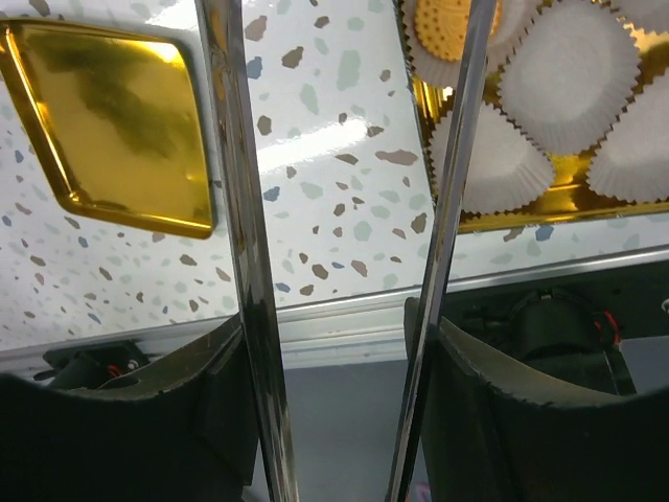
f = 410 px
> What is the position of the orange cookie relative to the gripper's fingertip point, as x, y, z in millimetres with camera axes x forward, y left, z up?
(87, -59, 155)
> I'm trying to figure out where the square gold tin lid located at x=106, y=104 is compared to the tips of the gripper fingers. Can you give me x, y, z in millimetres? The axes follow the camera: x forward, y left, z up.
(195, 199, 148)
